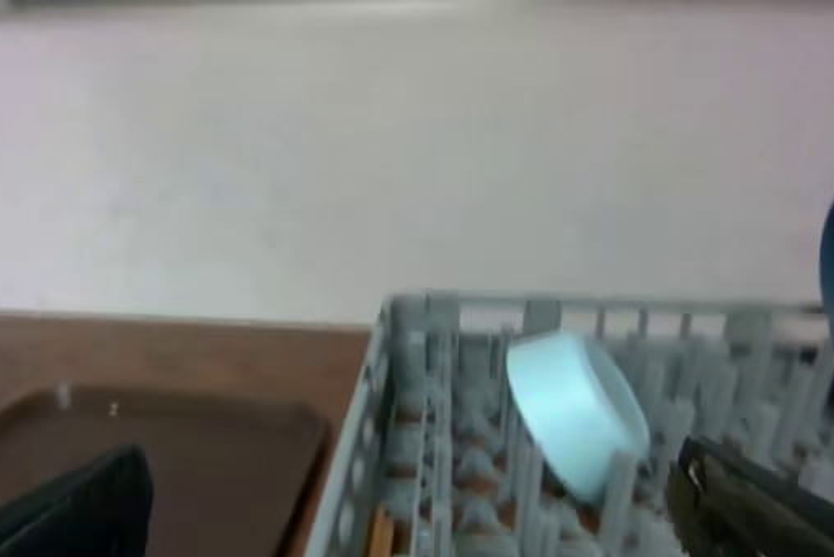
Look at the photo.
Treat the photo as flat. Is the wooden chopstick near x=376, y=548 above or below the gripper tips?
below
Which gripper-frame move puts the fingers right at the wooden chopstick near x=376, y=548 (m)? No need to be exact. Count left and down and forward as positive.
[+0.02, +0.21, +0.16]
